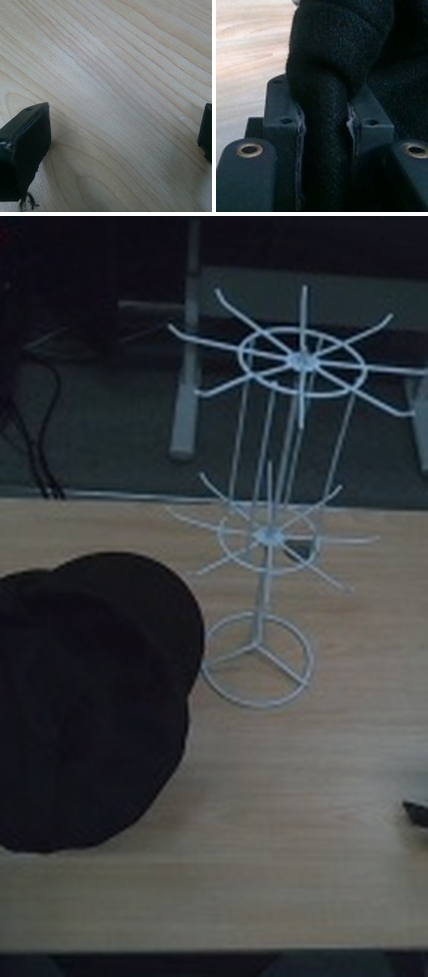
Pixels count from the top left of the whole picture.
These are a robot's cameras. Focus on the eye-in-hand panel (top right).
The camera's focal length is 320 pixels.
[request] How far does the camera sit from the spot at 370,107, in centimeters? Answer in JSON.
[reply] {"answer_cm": 9}
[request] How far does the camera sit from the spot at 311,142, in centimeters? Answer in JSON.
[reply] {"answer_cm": 9}
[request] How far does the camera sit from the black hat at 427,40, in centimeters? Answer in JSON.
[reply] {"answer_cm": 12}
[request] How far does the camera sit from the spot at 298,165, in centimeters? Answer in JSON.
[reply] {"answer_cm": 8}
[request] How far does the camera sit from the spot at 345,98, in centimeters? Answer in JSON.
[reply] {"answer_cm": 9}
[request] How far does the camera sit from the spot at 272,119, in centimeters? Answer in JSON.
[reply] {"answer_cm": 8}
